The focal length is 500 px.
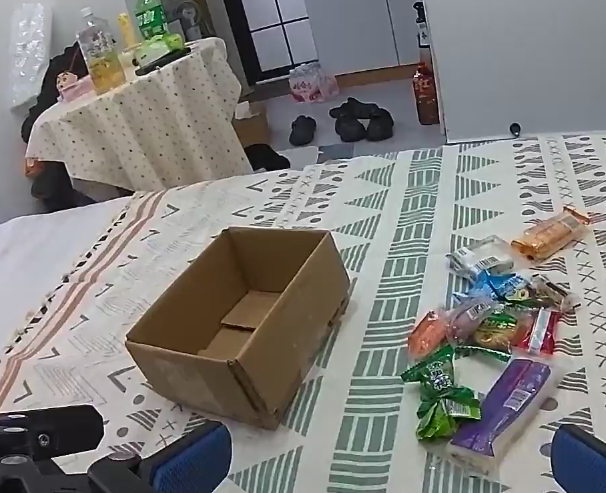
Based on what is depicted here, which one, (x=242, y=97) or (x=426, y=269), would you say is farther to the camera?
(x=242, y=97)

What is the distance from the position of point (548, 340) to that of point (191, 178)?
1032 mm

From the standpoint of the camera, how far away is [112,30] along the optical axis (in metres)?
1.789

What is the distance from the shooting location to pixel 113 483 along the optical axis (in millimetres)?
78

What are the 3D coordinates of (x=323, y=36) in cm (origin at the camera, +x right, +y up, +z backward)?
(8.3, 127.6, -284.6)

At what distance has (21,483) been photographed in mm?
74

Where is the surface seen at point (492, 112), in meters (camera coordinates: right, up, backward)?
(0.678, 0.509, -1.701)

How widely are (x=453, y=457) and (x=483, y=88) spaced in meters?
1.580

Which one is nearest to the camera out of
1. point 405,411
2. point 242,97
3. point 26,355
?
point 405,411

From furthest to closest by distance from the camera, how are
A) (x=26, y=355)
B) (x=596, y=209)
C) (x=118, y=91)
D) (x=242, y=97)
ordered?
1. (x=242, y=97)
2. (x=118, y=91)
3. (x=26, y=355)
4. (x=596, y=209)

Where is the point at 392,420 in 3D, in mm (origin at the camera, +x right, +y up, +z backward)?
(77, -153, -418)

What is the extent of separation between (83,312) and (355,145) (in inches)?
62.78

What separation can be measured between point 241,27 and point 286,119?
4.062ft

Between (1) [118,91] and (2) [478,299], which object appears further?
(1) [118,91]

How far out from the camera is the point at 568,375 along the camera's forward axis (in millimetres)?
388

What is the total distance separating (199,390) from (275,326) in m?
0.096

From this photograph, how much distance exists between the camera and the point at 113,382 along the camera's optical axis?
0.579m

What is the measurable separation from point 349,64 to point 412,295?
2.630 metres

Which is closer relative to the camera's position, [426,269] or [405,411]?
[405,411]

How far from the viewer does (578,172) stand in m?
0.666

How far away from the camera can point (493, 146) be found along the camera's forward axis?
2.675ft

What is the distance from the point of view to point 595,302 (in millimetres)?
453

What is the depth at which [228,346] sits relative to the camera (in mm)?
563
